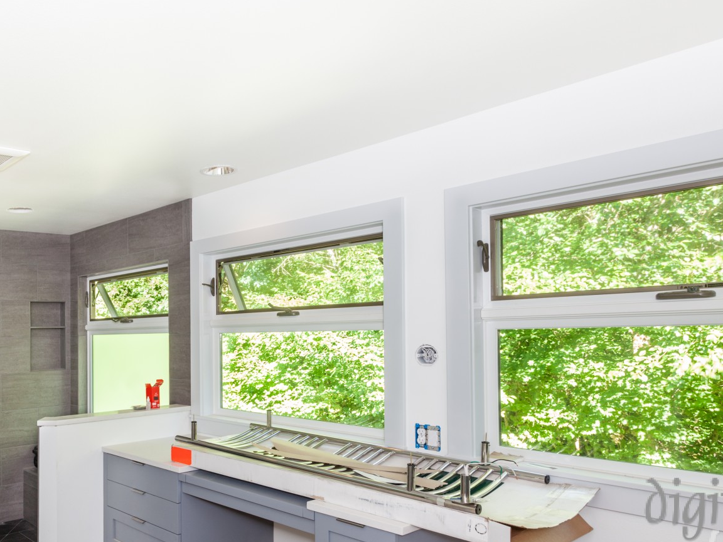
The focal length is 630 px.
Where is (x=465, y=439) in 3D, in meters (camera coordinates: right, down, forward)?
(0.38, 0.63, 2.43)

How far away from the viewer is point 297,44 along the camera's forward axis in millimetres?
1839

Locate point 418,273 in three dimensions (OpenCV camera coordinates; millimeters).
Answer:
(219, 12, 2630)

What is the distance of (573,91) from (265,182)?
1584mm

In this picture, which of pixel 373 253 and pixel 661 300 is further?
pixel 373 253

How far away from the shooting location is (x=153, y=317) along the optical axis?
4241 mm

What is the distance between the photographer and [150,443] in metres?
3.40

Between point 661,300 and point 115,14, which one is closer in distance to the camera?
point 115,14

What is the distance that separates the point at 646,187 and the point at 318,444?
61.9 inches

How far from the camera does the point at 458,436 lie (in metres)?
2.45

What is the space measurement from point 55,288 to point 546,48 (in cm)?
415

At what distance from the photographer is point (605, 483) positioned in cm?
215

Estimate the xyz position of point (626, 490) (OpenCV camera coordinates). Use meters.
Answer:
(0.82, 0.70, 2.12)

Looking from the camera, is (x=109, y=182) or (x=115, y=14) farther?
(x=109, y=182)

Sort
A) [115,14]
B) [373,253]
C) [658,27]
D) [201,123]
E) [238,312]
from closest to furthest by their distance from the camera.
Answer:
[115,14], [658,27], [201,123], [373,253], [238,312]

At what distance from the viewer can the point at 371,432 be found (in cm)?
290

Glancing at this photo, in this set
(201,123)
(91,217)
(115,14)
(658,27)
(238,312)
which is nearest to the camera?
(115,14)

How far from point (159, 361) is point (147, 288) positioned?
1.74 ft

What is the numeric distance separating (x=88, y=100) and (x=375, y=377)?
1.68 m

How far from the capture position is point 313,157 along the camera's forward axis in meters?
3.00

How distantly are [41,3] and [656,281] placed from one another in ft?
6.51

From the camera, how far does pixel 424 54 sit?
1969mm

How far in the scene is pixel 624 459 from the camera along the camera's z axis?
224cm
